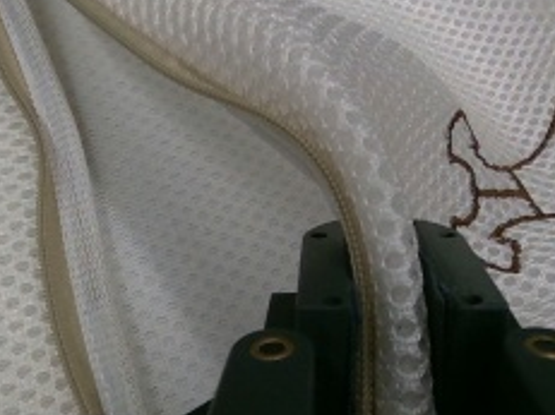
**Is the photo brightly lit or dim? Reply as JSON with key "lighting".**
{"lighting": "dim"}

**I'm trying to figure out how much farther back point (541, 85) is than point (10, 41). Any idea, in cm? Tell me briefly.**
Around 3.4 cm deeper.

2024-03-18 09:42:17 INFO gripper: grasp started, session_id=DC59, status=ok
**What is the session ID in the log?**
DC59

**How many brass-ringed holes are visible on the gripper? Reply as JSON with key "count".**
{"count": 2}

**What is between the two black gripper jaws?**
a zipper-edged fold of white mesh

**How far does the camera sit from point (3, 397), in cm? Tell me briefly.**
Roughly 10.2 cm from the viewpoint.

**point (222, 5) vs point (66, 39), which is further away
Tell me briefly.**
Point (66, 39), by depth.

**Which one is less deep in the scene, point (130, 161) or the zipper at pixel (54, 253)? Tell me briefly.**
It's the zipper at pixel (54, 253).

